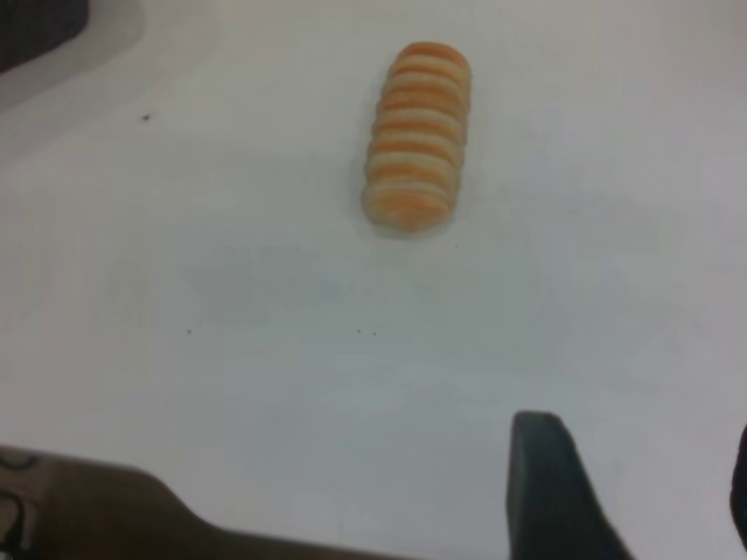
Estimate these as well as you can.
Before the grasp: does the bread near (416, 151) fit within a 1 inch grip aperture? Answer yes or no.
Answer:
No.
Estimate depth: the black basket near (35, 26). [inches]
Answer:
20.1 inches.
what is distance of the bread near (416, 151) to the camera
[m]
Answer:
0.459 meters.
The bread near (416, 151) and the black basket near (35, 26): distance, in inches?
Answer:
11.4 inches.
